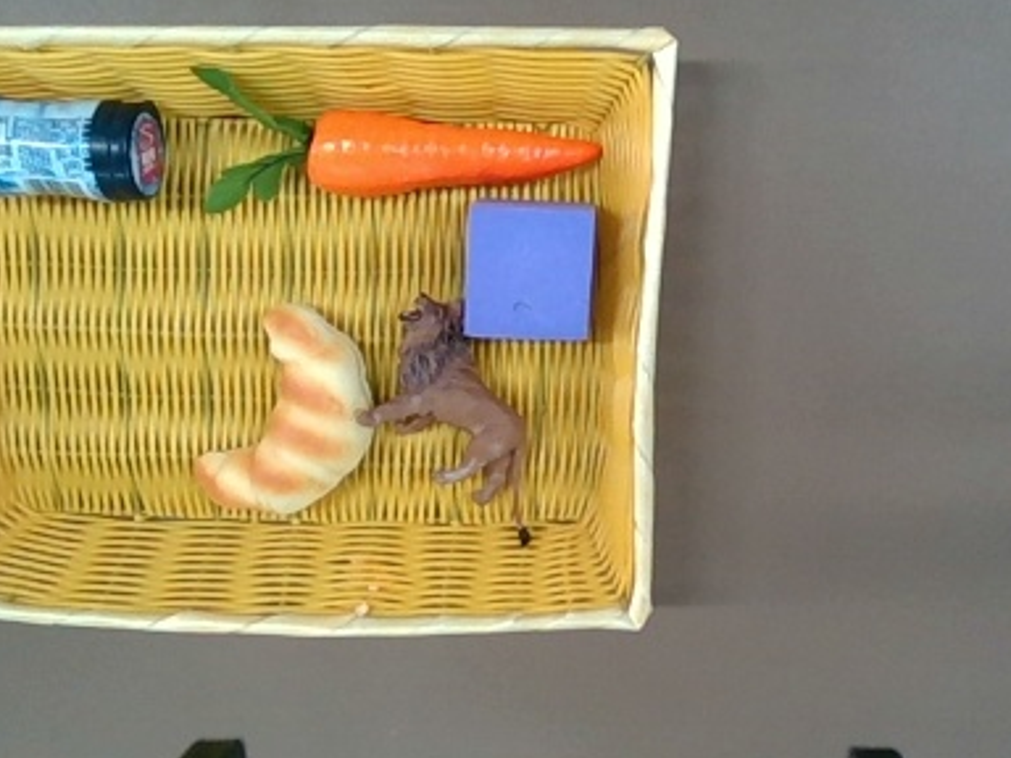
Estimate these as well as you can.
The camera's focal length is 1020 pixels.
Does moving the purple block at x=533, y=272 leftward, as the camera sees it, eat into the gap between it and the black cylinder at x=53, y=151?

Yes

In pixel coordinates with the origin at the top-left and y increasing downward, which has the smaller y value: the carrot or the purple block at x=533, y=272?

The carrot

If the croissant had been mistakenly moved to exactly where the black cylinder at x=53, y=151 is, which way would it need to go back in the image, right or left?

Right

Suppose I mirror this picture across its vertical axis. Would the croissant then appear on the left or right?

Right

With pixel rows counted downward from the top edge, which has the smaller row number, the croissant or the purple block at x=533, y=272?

The purple block

